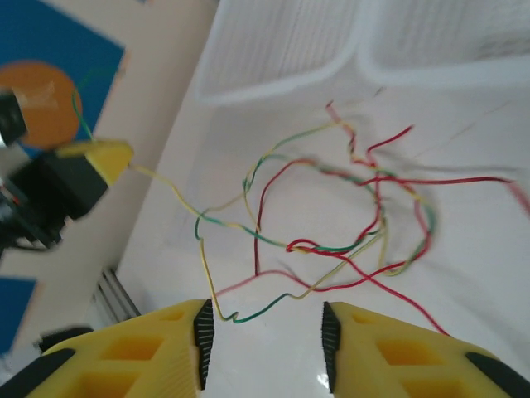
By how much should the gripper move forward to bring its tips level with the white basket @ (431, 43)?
233mm
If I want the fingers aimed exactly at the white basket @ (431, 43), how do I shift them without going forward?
right by 138mm; up by 67mm
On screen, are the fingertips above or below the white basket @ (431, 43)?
below
